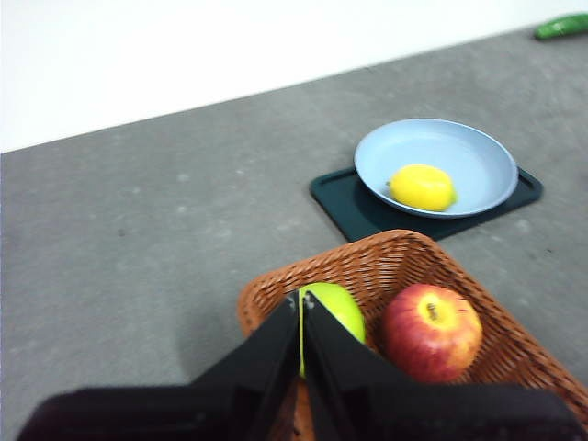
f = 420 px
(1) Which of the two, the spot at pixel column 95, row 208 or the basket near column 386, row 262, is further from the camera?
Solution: the spot at pixel column 95, row 208
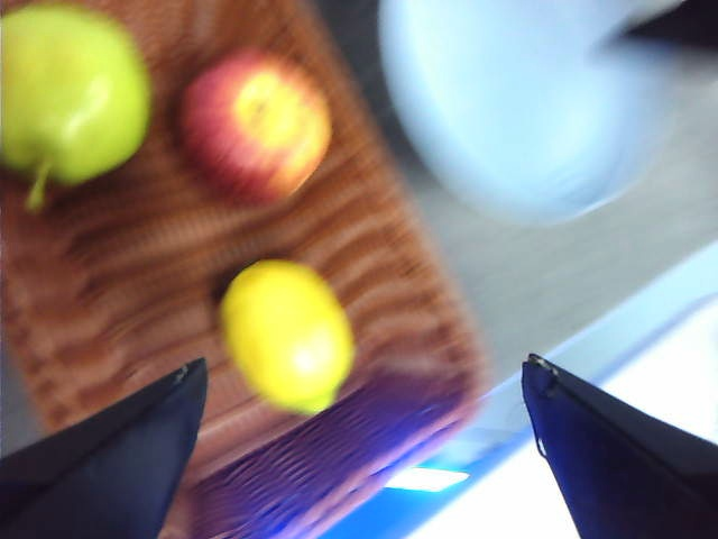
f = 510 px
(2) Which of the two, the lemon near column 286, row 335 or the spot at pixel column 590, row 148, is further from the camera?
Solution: the spot at pixel column 590, row 148
